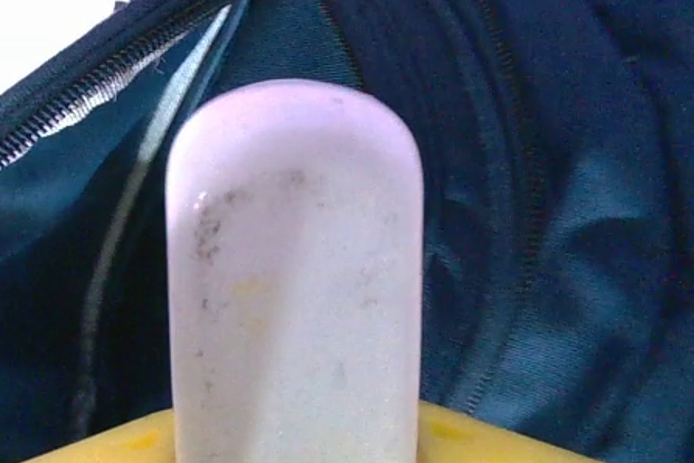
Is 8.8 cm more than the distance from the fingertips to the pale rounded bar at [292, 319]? yes
